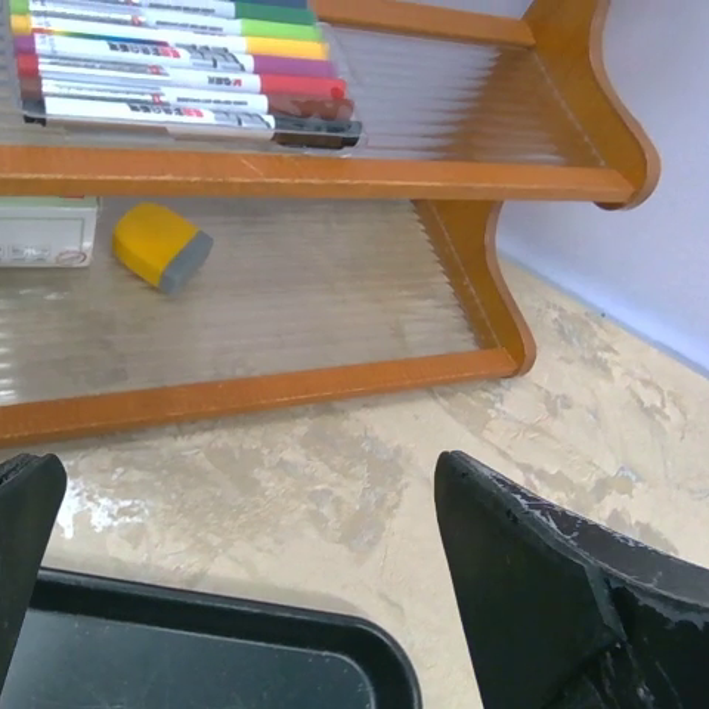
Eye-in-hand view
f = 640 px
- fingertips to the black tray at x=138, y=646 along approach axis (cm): 2
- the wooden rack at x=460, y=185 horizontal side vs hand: right
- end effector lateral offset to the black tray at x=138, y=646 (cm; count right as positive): -6
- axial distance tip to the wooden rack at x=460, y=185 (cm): 18
